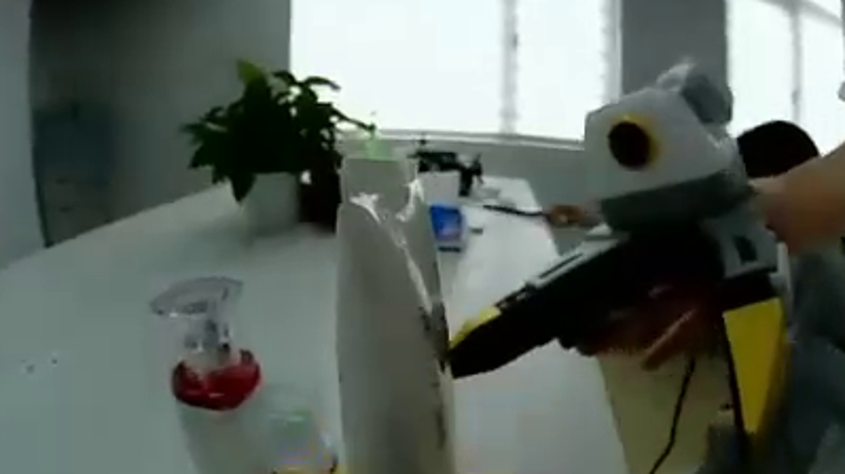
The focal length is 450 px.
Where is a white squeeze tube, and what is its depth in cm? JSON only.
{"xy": [392, 316], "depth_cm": 9.2}
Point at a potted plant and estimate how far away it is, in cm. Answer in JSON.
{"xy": [270, 140], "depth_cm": 86.9}
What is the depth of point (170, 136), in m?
2.329
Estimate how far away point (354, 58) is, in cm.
208.1
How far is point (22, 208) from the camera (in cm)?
203.1
